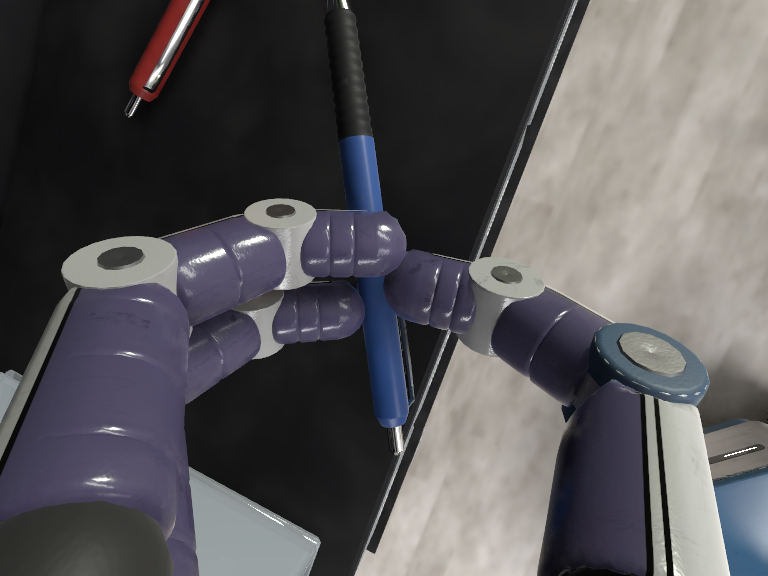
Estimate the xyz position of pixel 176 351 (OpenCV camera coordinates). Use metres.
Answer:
(-0.031, 0.010, 0.064)

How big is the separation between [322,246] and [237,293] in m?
0.021

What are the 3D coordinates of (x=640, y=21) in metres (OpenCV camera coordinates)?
(0.585, -0.608, 0.969)

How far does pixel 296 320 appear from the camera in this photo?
109 mm

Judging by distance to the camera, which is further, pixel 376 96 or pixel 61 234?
pixel 61 234

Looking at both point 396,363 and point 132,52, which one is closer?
point 396,363

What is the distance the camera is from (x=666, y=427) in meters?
0.065

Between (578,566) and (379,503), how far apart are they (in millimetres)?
114

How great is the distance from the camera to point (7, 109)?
0.177m

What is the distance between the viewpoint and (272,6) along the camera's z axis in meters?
0.150

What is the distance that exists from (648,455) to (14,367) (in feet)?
0.800

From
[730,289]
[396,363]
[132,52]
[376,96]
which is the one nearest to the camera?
[396,363]

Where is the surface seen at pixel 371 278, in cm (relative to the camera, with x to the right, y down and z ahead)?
(-0.3, -0.3, 11.6)

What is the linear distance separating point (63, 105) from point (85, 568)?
0.665 feet

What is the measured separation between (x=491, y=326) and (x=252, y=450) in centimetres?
11.3

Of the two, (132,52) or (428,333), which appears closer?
(428,333)

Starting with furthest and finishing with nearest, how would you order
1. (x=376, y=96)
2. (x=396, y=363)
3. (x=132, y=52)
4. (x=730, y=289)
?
(x=730, y=289) → (x=132, y=52) → (x=376, y=96) → (x=396, y=363)

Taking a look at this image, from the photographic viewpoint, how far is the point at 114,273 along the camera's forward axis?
7.0cm

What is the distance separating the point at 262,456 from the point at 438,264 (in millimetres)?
110

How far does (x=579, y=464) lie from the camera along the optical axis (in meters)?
0.064

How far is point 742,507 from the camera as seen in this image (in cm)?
74.9

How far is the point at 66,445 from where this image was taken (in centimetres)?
4.3

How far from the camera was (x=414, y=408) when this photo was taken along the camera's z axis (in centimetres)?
14.8
